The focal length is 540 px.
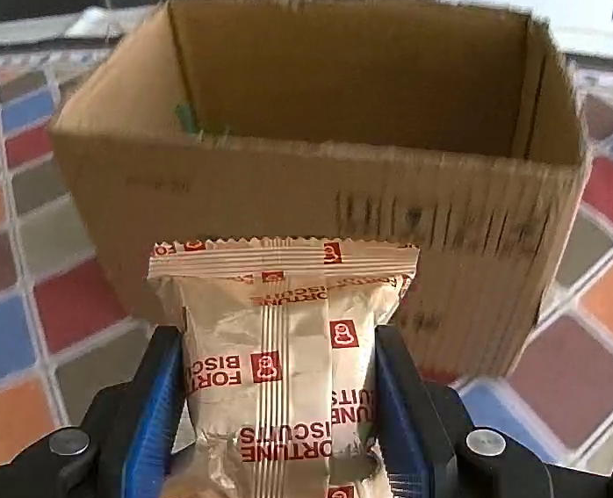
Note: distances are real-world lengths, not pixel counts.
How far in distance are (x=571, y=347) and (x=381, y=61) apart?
202mm

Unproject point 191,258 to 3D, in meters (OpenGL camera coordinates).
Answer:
(-0.027, -0.002, -0.127)

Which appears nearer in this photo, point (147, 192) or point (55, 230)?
point (147, 192)

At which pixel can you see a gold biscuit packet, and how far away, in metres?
(282,380), 0.101 metres

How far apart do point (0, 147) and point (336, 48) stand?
0.372m

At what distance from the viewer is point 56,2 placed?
30.86 inches

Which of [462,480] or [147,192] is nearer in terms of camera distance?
[462,480]

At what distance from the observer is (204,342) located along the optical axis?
0.349ft

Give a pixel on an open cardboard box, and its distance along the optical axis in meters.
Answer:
[321, 178], 0.194 meters

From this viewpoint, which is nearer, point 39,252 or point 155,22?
point 155,22

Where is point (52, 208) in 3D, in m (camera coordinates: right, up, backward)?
(-0.207, 0.030, -0.406)

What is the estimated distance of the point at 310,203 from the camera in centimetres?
20.5

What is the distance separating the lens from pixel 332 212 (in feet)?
0.675

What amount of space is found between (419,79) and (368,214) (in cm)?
14.1

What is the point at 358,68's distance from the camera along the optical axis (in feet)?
1.014

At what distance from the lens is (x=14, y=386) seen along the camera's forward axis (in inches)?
11.71

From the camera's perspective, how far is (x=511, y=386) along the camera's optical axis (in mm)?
276

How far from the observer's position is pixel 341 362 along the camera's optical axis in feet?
0.343
